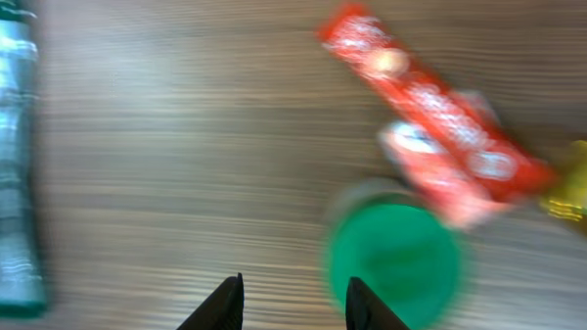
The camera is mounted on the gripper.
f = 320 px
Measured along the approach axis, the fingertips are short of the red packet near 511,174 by 9.8 centimetres.
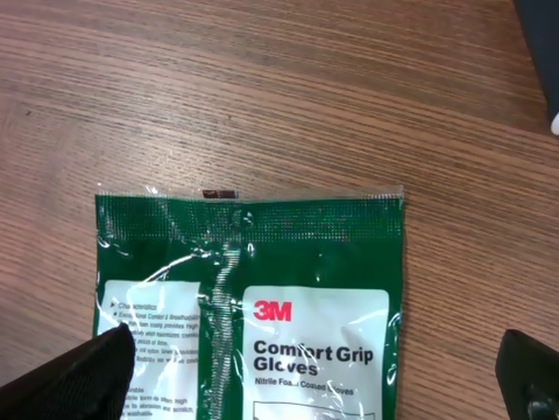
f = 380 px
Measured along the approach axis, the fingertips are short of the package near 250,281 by 6.2 centimetres.
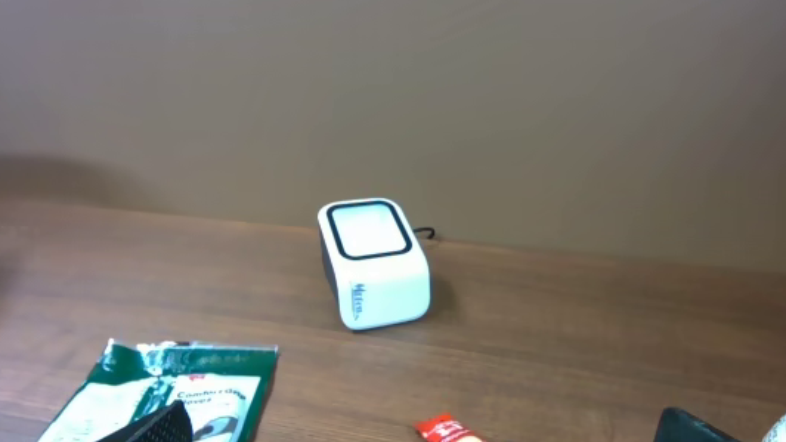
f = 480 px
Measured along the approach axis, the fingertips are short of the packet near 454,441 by 16.4 centimetres.
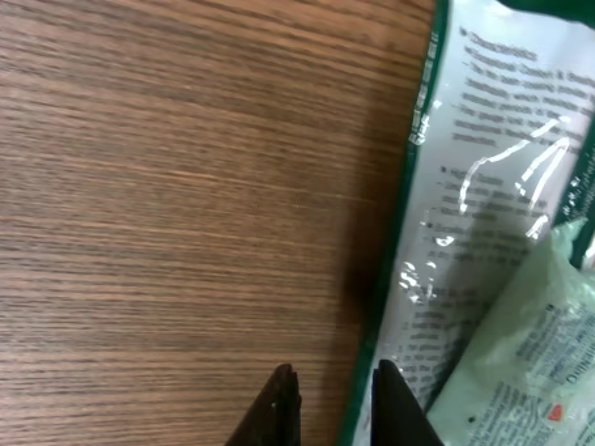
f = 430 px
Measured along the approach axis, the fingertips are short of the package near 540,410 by 1.8 centimetres.
